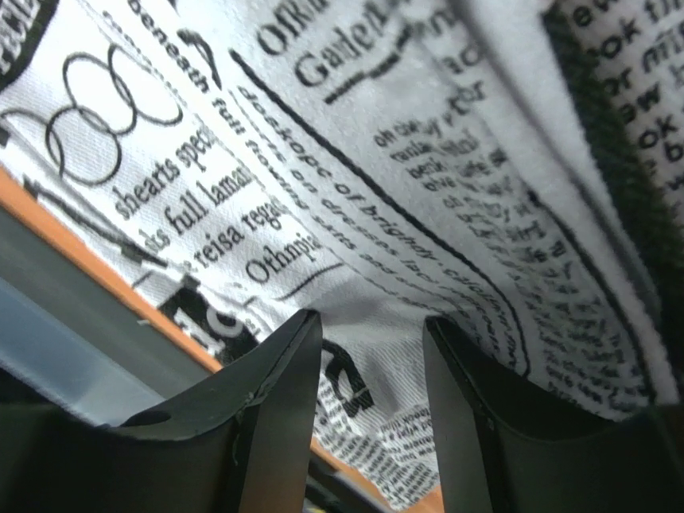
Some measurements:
distance camera to the spot at pixel [47, 153] (cm) = 14.1
the spot at pixel [468, 324] depth from viewpoint (cm) = 12.9
the spot at pixel [372, 180]–the spot at pixel [47, 153] distance (cm) = 9.2
deeper object, the spot at pixel [372, 180] vs the spot at pixel [591, 110] = spot at pixel [372, 180]
excess range of the spot at pixel [113, 195] relative to the spot at pixel [241, 456] (cm) = 7.4
the spot at pixel [570, 498] depth from viewpoint (cm) = 4.5
the spot at pixel [468, 324] to the spot at pixel [570, 498] straight line (cm) = 8.5
